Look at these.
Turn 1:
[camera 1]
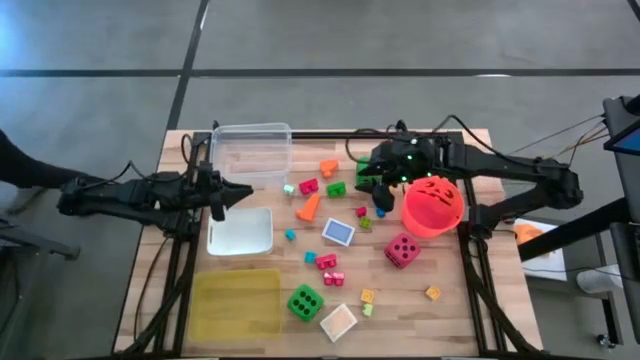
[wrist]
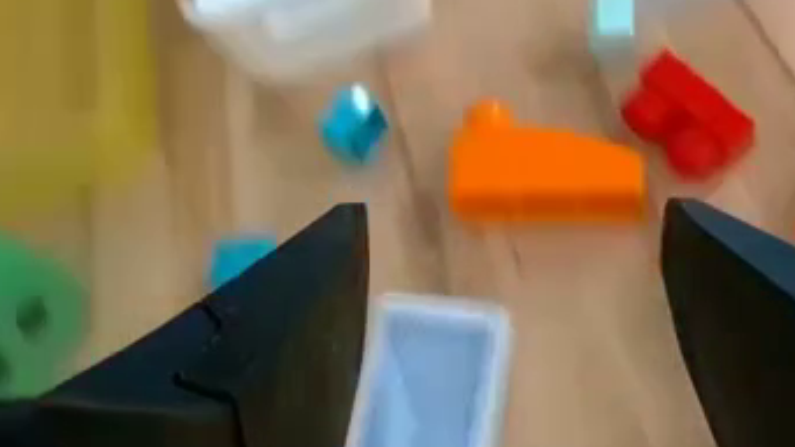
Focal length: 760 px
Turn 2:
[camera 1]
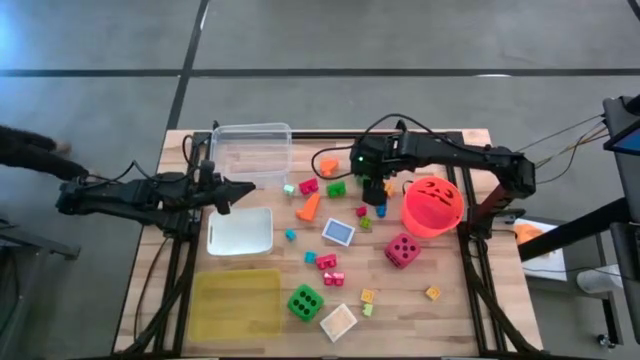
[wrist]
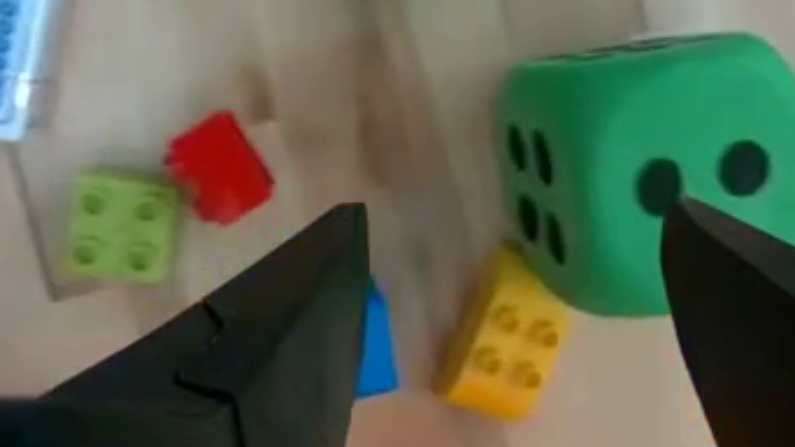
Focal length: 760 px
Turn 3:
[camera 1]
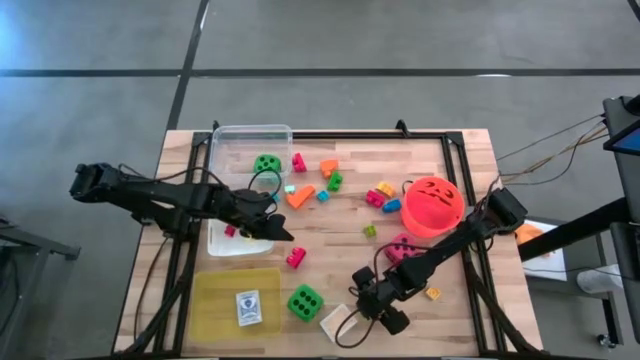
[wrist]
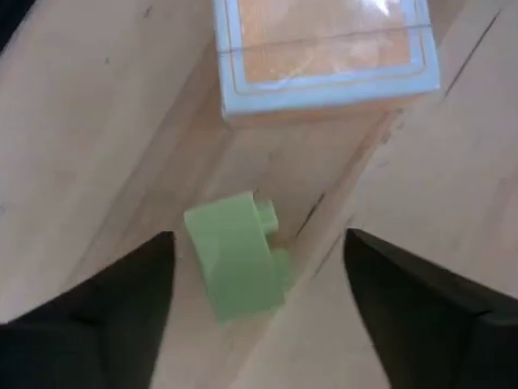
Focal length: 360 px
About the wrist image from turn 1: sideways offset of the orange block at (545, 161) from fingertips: Right by 0.031 m
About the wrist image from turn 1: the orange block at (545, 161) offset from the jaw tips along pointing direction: 0.243 m
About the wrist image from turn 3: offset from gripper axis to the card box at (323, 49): Right by 0.017 m, then up by 0.057 m
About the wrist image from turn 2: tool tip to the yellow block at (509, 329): 0.171 m
